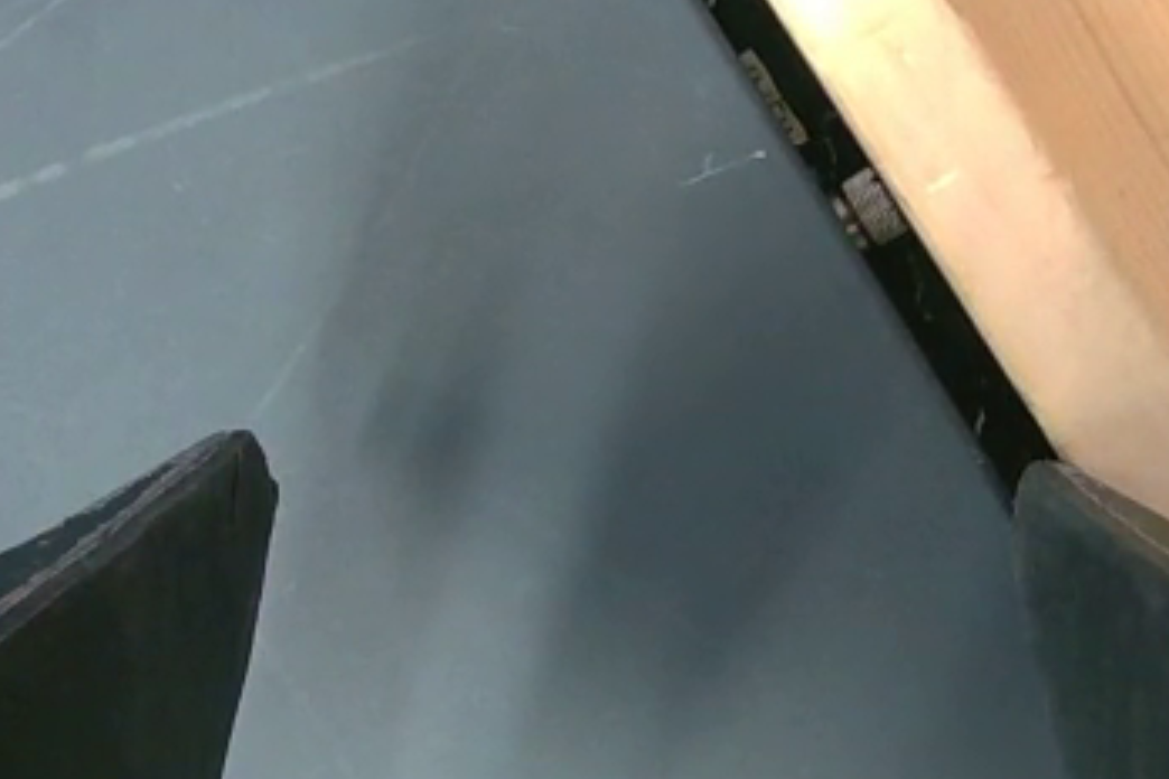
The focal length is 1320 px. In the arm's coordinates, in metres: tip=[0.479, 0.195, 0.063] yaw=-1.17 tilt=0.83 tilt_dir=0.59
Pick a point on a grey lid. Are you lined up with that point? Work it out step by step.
Grey lid: at (226, 5)
Going straight down, the gripper lands at: (643, 477)
Error right in the picture ~ -0.051 m
Error up in the picture ~ 0.059 m
Picture right, in the arm's axes = (cos(yaw), sin(yaw)) = (cos(-1.17), sin(-1.17)) = (0.390, -0.921)
Picture up, in the arm's axes = (-sin(yaw), cos(yaw)) = (0.921, 0.390)
Move = error right * picture right + error up * picture up = -0.051 * (0.390, -0.921) + 0.059 * (0.921, 0.390) = (0.034, 0.070) m
New position = tip + move = (0.479, 0.195) + (0.034, 0.070) = (0.513, 0.265) m
Length of the move = sqrt(0.034**2 + 0.070**2) = 0.078 m
Lined up (within 0.02 m)? 0.078 >= 0.02, so no
